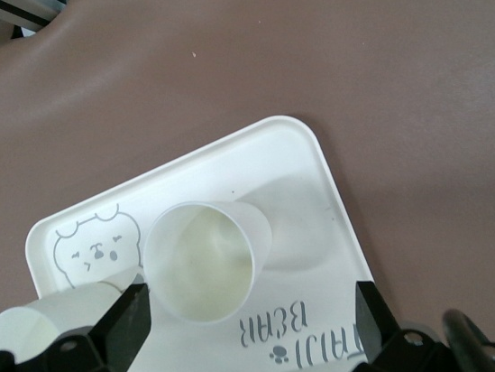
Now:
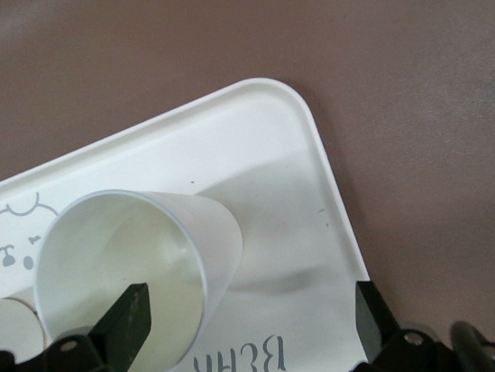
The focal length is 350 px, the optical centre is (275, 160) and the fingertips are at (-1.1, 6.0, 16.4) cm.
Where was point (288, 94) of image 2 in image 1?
[300, 126]
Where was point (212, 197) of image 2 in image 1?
[248, 202]
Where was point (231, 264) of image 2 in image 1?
[265, 251]
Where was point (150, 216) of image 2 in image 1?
[207, 218]
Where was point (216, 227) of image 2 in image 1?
[255, 223]
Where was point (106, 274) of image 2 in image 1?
[180, 261]
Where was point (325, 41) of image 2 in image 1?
[325, 85]
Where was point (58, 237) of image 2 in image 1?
[154, 237]
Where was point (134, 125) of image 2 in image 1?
[188, 153]
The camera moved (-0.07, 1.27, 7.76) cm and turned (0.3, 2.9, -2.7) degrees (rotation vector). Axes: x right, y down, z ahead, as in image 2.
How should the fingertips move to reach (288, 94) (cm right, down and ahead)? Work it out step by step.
Match in image 1: (300, 126)
Lens distortion: small
With the camera's turn undone = (300, 126) rotated by (-0.3, -2.9, 2.7) degrees = (284, 129)
Shift in y = 129 − 94 = 35 px
Pixels from centre = 129 − 160 = -31 px
Depth = (focal length × move down − pixels from centre × move ahead) ÷ shift = (350 × 1.27 − (-31) × 7.76) ÷ 35 = (444.5 − (-240.56)) ÷ 35 = 685.06 ÷ 35 = 19.6 cm
Right of the camera = (x − centre x) × depth ÷ focal length = (288 − 275) × 19.6 ÷ 350 = 0.7 cm
Down from the camera = (y − centre y) × depth ÷ focal length = (94 − 160) × 19.6 ÷ 350 = -3.7 cm
From the fingertips = (right, down, depth) − fingertips = (0.7, -3.7, 19.6) − (-1.1, 6.0, 16.4) = (1.8, -9.7, 3.2) cm
Would the fingertips close on that exact spot? no
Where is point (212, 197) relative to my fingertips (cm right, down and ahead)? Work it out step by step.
Match in image 1: (248, 202)
Lens distortion: small
With the camera's turn undone = (248, 202) rotated by (-0.3, -2.9, 2.7) degrees = (228, 202)
Shift in x = 228 − 212 = 16 px
Pixels from centre = 228 − 275 = -47 px
Depth = (focal length × move right − pixels from centre × move ahead) ÷ shift = (350 × (-0.07) − (-47) × 7.76) ÷ 16 = (-24.5 − (-364.72)) ÷ 16 = 340.22 ÷ 16 = 21.3 cm
Right of the camera = (x − centre x) × depth ÷ focal length = (212 − 275) × 21.3 ÷ 350 = -3.8 cm
Down from the camera = (y − centre y) × depth ÷ focal length = (197 − 160) × 21.3 ÷ 350 = 2.3 cm
From the fingertips = (right, down, depth) − fingertips = (-3.8, 2.3, 21.3) − (-1.1, 6.0, 16.4) = (-2.7, -3.7, 4.9) cm
Would the fingertips close on that exact spot? no
